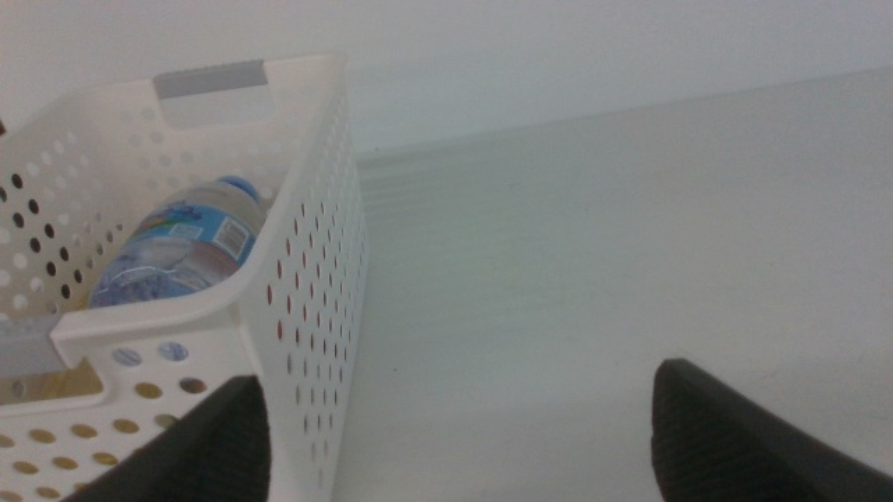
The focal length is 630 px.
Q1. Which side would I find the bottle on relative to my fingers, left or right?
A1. Should be left.

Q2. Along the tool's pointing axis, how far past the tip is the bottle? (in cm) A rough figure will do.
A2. 19cm more.

